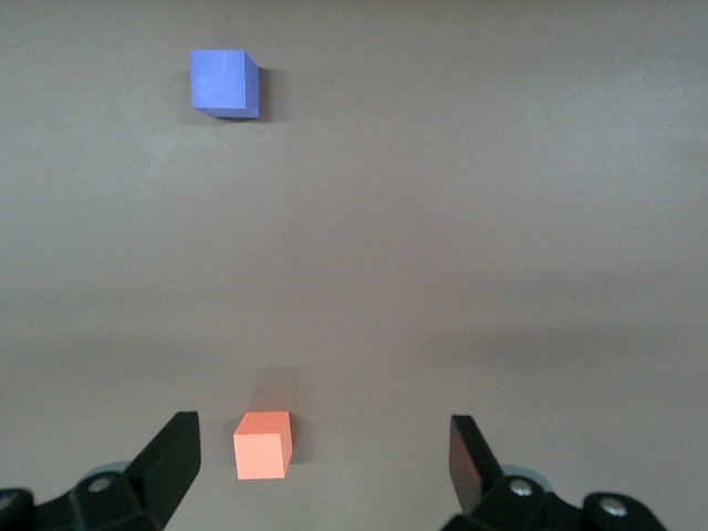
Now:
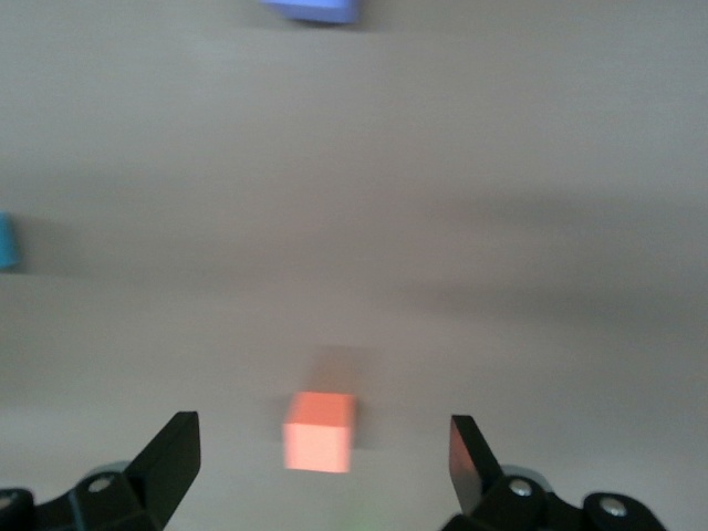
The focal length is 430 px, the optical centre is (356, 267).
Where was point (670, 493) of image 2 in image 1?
[573, 469]
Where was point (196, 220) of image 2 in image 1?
[151, 271]
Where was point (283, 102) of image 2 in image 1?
[214, 175]
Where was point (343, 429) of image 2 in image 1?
[281, 435]
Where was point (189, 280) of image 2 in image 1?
[147, 322]
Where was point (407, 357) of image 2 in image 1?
[333, 370]
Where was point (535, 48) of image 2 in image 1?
[390, 123]
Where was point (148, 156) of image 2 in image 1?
[112, 224]
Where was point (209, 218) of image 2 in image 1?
[162, 269]
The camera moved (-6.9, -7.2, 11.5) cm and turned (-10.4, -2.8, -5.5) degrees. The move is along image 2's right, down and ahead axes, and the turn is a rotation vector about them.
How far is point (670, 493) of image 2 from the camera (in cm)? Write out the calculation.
Match in image 1: (573, 469)
Lens distortion: small
Corrected for the turn = (573, 469) rotated by (10.4, 2.8, 5.5) degrees = (568, 403)
Parallax in x = 568 - 670 = -102 px
Pixels from centre = 568 - 356 = 212 px
Depth = (focal length * move right - pixels from centre * move ahead) / parallax = (430 * (-6.9) - 212 * 11.5) / (-102) = (-2967 - 2438) / (-102) = -5405 / (-102) = 53.0 cm
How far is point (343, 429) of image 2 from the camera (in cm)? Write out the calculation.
Match in image 1: (281, 435)
Lens distortion: small
Corrected for the turn = (281, 435) rotated by (10.4, 2.8, 5.5) degrees = (294, 343)
Parallax in y = 343 - 429 = -86 px
Pixels from centre = 343 - 267 = 76 px
Depth = (focal length * move down - pixels from centre * move ahead) / parallax = (430 * (-7.2) - 76 * 11.5) / (-86) = (-3096 - 874) / (-86) = -3970 / (-86) = 46.2 cm
